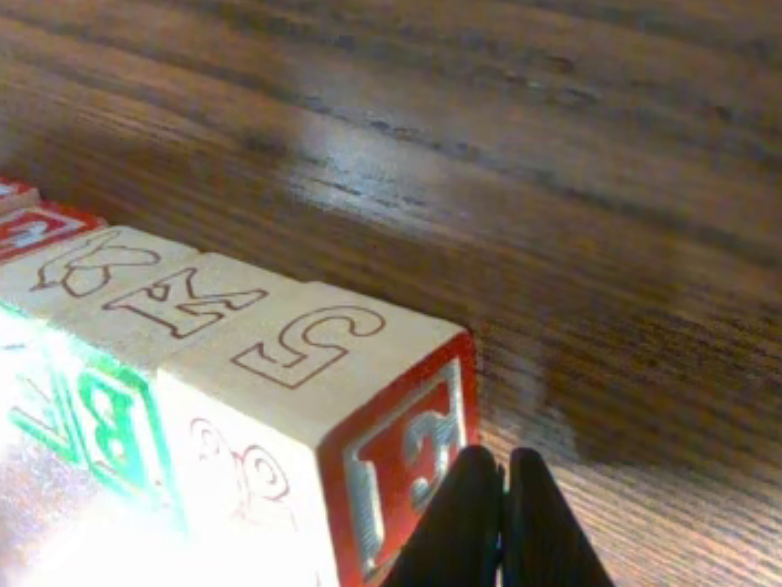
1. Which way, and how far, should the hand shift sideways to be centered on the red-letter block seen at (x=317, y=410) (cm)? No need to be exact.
2 cm left or so.
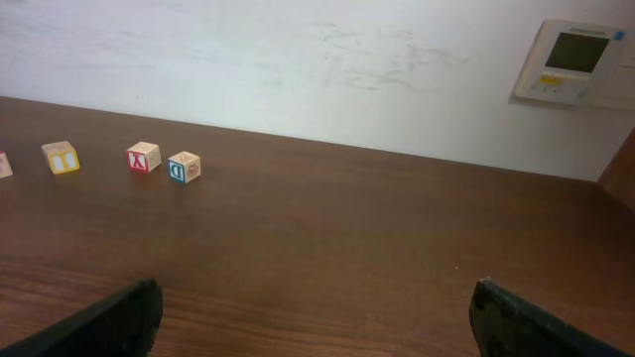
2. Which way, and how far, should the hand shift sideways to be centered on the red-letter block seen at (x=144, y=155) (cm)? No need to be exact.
24 cm left or so.
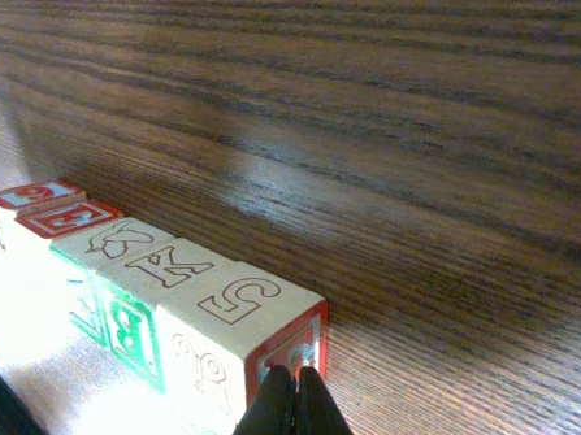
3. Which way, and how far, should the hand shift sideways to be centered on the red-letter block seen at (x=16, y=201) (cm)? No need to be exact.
11 cm left or so.
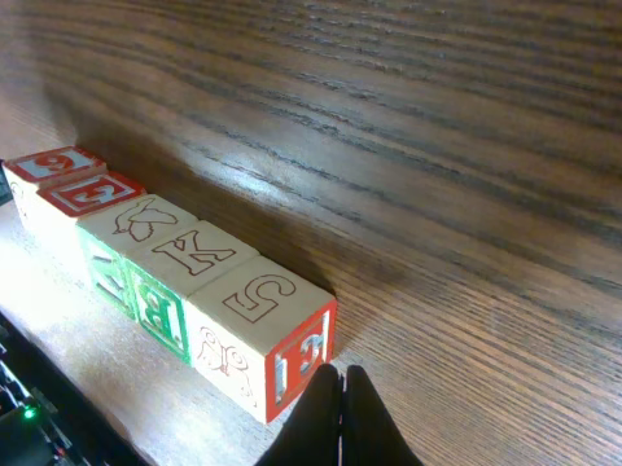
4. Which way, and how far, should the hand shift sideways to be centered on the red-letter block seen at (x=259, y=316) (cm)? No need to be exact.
2 cm left or so.
